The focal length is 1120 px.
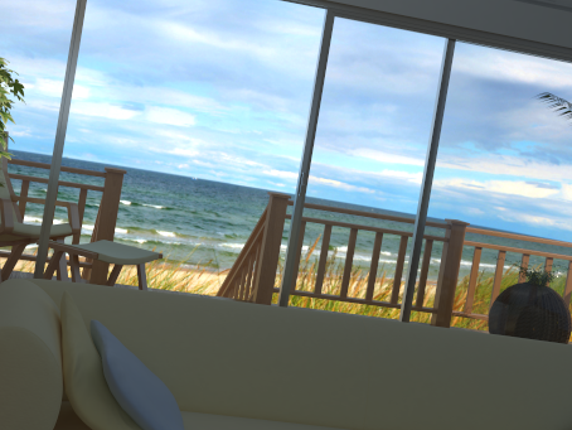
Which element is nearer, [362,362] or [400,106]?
[362,362]

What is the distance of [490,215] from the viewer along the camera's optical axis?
6381mm

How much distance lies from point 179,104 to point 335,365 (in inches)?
359

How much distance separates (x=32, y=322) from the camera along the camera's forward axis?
298 centimetres

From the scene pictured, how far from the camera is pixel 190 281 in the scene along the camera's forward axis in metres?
12.7

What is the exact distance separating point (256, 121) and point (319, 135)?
6.58 m

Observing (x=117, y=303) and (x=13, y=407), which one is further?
(x=117, y=303)

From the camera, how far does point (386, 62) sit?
20.2 ft

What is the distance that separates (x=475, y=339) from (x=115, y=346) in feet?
4.49

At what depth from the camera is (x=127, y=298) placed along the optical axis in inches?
144

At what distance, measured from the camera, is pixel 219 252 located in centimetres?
1275

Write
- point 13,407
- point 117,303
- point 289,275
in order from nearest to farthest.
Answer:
point 13,407 → point 117,303 → point 289,275

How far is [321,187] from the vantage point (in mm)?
6167

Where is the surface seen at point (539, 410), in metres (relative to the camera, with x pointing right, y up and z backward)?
(0.87, -0.67, -3.82)

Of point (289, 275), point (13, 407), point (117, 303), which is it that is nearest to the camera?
point (13, 407)

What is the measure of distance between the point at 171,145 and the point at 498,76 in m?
6.74

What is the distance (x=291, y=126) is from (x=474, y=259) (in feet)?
21.3

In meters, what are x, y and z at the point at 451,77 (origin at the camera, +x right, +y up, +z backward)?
(0.94, 0.77, -6.25)

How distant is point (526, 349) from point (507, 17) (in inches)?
110

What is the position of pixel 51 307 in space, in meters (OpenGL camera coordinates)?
(-0.70, -0.27, -3.38)

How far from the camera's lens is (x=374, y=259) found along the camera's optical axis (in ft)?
20.6

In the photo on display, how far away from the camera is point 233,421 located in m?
3.41

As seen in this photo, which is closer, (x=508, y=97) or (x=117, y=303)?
(x=117, y=303)
